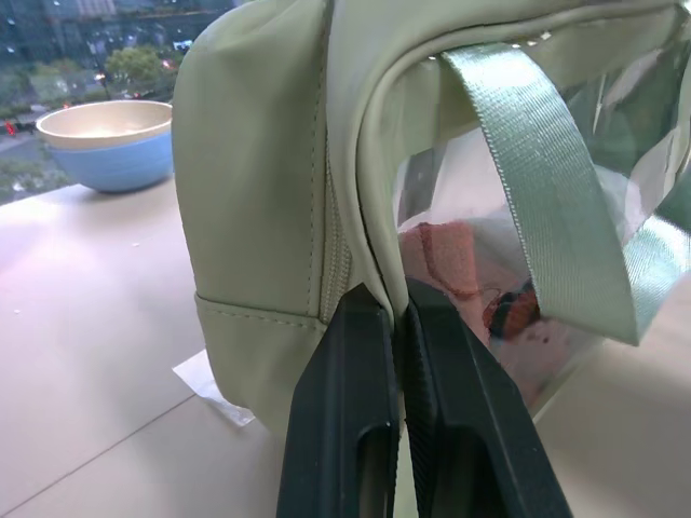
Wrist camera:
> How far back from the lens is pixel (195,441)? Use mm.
203 mm
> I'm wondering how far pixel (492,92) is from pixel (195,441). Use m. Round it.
0.20 m
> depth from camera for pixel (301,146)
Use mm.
107 mm
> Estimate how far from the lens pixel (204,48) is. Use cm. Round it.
11 cm
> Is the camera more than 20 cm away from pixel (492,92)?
No
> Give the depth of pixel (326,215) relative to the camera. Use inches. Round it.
4 in
